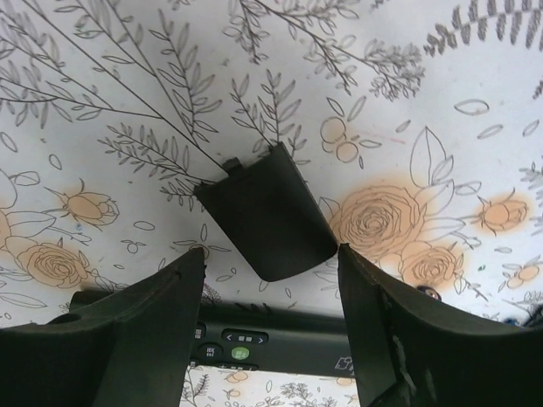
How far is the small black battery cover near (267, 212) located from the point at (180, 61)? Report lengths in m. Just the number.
0.061
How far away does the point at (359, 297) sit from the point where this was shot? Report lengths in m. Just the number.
0.111
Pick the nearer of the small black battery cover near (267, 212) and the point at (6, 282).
small black battery cover near (267, 212)
